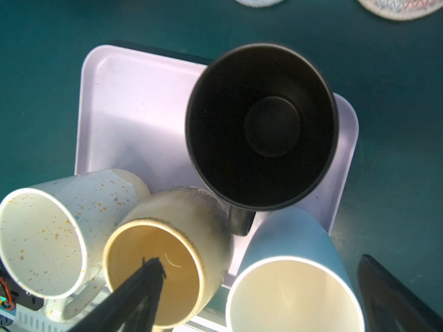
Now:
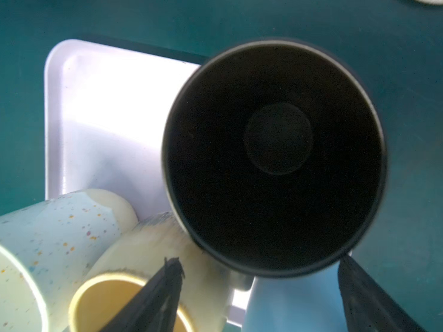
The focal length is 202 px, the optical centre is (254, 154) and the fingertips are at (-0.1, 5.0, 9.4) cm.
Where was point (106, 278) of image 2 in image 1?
[135, 224]
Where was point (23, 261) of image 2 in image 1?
[70, 211]
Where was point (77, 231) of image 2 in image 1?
[107, 196]
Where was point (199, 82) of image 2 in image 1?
[209, 76]
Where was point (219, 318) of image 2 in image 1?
[221, 267]
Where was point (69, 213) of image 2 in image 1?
[101, 182]
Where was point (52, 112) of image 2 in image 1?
[85, 105]
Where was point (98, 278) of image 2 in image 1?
[129, 224]
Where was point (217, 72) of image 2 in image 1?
[223, 68]
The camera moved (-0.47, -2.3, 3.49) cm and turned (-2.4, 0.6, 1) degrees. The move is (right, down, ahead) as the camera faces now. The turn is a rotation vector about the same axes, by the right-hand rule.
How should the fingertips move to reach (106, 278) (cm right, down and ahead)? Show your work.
In image 1: (135, 224)
Lens distortion: small
Corrected for the turn = (135, 224) rotated by (2.4, -0.6, -1) degrees = (135, 217)
Parallax in y = 217 - 278 = -61 px
Pixels from centre = 217 - 154 = 63 px
Depth = (focal length * move down - pixels from centre * move ahead) / parallax = (202 * (-2.3) - 63 * 3.49) / (-61) = (-464.6 - 219.87) / (-61) = -684.47 / (-61) = 11.2 cm
Right of the camera ≈ -8.3 cm
Down from the camera ≈ 6.5 cm
Offset = (right, down, depth) - fingertips = (-8.3, 6.5, 11.2) - (-0.1, 5.0, 9.4) = (-8.2, 1.5, 1.8) cm
Would closing now pinch that exact spot? no
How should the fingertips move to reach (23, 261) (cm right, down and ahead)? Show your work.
In image 1: (70, 211)
Lens distortion: small
Corrected for the turn = (70, 211) rotated by (2.4, -0.6, -1) degrees = (69, 206)
Parallax in y = 206 - 261 = -55 px
Pixels from centre = 206 - 154 = 52 px
Depth = (focal length * move down - pixels from centre * move ahead) / parallax = (202 * (-2.3) - 52 * 3.49) / (-55) = (-464.6 - 181.48) / (-55) = -646.08 / (-55) = 11.7 cm
Right of the camera ≈ -13.4 cm
Down from the camera ≈ 5.9 cm
Offset = (right, down, depth) - fingertips = (-13.4, 5.9, 11.7) - (-0.1, 5.0, 9.4) = (-13.3, 0.9, 2.3) cm
Would closing now pinch that exact spot? no
